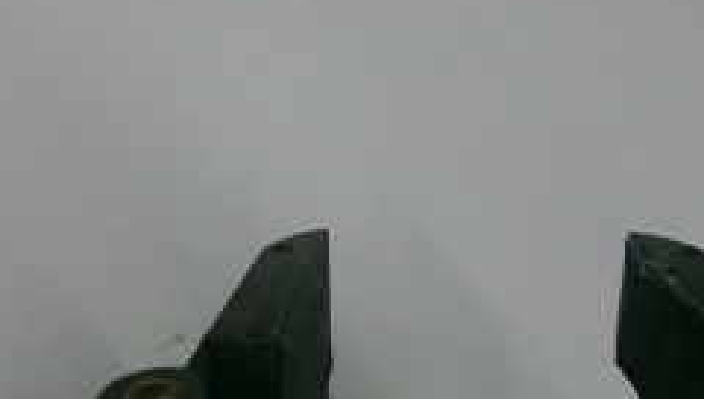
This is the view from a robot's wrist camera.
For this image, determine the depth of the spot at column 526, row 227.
around 193 mm

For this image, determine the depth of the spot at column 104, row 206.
around 153 mm

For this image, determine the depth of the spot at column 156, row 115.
around 171 mm

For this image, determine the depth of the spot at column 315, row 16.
around 210 mm

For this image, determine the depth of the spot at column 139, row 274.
around 147 mm

